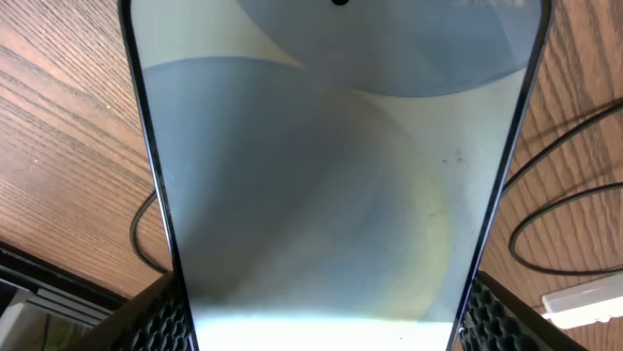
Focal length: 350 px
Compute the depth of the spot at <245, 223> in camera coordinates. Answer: The spot at <245, 223> sits about 3.1 in away.
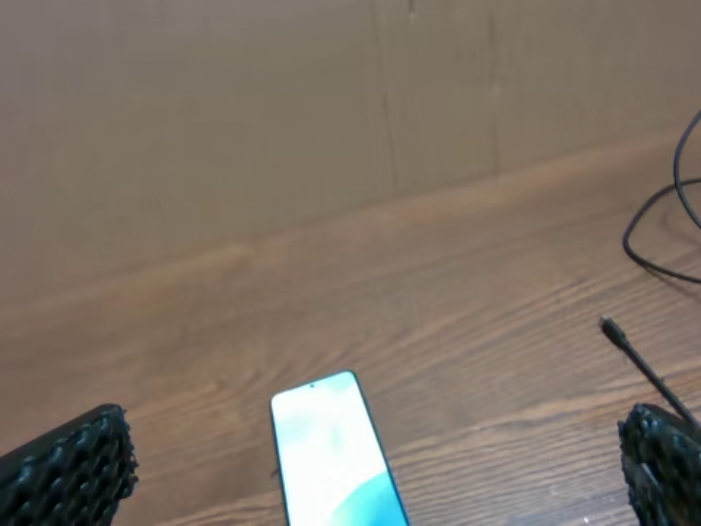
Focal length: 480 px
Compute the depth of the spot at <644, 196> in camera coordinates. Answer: The spot at <644, 196> sits about 21.5 in away.
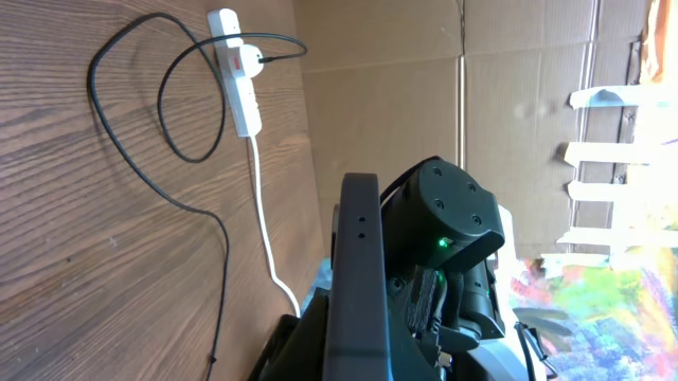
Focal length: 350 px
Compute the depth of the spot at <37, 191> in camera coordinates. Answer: The spot at <37, 191> sits about 11.1 in away.
